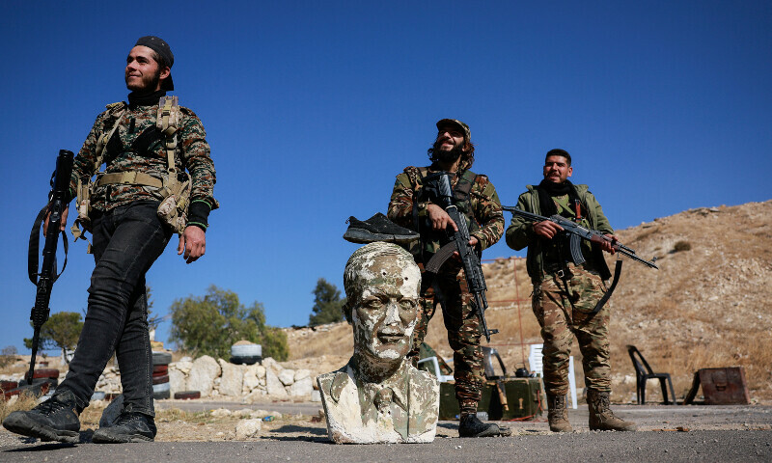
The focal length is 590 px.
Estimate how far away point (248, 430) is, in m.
5.859
